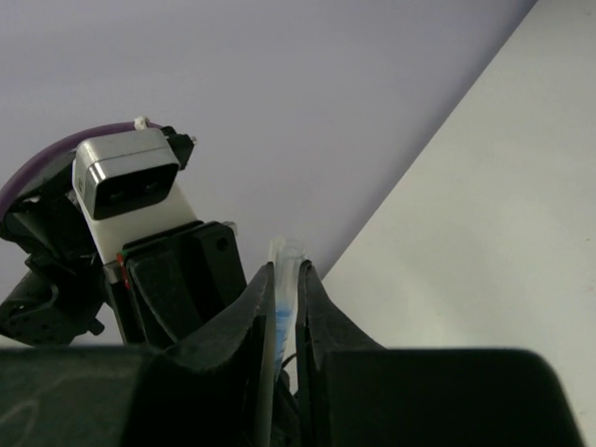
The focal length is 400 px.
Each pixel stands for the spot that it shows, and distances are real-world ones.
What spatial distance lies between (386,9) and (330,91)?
145 millimetres

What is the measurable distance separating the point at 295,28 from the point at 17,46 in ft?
1.216

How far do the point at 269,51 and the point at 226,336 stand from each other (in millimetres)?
574

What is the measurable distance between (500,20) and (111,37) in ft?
1.923

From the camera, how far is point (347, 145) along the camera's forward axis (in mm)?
655

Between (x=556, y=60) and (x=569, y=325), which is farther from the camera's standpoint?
(x=556, y=60)

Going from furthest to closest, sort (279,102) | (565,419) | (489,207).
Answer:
1. (279,102)
2. (489,207)
3. (565,419)

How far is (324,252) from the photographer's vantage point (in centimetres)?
71.7

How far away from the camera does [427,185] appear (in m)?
0.564

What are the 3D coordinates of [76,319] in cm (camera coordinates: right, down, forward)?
(-16.8, 7.3, 30.1)

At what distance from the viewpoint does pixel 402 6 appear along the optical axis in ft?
1.945

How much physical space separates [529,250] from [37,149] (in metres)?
0.637

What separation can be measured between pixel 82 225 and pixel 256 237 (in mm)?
437

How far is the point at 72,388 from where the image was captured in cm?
3.2

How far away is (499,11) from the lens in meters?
0.619

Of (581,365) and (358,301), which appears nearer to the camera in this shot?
(581,365)

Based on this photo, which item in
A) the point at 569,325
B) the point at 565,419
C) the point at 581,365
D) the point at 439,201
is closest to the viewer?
the point at 565,419

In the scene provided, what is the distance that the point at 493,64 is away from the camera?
0.579 metres

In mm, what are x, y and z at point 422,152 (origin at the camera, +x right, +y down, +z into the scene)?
(196, -112, 622)

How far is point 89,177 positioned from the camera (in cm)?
17.7

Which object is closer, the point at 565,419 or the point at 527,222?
the point at 565,419

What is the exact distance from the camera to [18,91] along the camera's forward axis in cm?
53.2

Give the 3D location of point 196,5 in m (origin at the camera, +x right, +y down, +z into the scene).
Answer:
(-0.140, -0.302, 0.547)
